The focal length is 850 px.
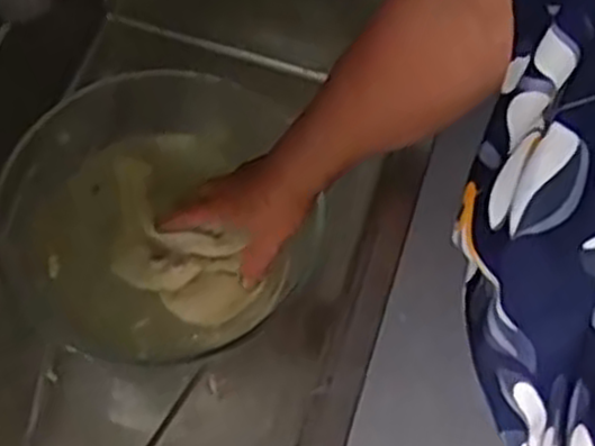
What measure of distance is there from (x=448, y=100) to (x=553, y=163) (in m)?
0.223

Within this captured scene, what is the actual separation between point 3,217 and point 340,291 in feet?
0.992

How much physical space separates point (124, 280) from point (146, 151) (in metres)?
0.127

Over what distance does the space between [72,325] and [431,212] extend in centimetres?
34.1

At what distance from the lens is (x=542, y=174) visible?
30.6 cm

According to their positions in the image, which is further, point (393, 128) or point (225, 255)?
point (225, 255)

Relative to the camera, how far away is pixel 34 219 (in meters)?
0.752

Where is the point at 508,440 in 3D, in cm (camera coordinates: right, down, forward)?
(10.8, 11.2, 44.8)

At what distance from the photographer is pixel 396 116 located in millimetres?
534

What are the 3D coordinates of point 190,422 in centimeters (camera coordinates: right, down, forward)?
(-8.9, 16.7, 71.3)

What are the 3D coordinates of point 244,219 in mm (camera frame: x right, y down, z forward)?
(-40, -3, 640)

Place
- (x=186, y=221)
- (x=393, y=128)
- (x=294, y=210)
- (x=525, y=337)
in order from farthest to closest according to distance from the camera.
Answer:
1. (x=186, y=221)
2. (x=294, y=210)
3. (x=393, y=128)
4. (x=525, y=337)

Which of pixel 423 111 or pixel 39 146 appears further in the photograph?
pixel 39 146

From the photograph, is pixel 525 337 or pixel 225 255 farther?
pixel 225 255

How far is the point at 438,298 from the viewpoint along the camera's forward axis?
548mm

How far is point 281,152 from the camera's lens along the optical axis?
0.605 meters

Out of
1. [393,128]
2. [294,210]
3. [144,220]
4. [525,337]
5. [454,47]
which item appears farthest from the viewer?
[144,220]

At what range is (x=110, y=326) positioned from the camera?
0.729 m

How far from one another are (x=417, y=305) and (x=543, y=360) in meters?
0.189

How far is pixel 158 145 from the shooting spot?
78.4 cm

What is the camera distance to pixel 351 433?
20.71 inches

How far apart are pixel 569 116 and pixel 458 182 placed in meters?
0.284

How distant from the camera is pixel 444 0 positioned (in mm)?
463
